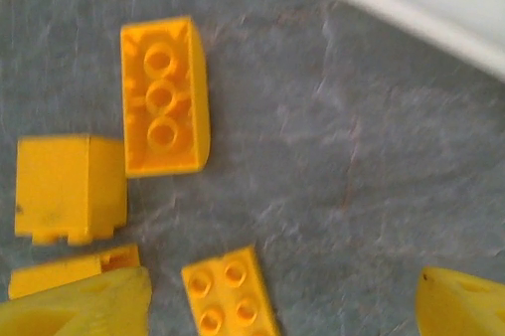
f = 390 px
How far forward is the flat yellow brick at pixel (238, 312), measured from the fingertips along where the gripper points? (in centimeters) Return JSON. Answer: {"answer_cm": 4.5}
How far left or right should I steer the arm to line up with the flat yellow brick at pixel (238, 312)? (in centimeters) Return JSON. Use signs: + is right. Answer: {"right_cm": -1.9}
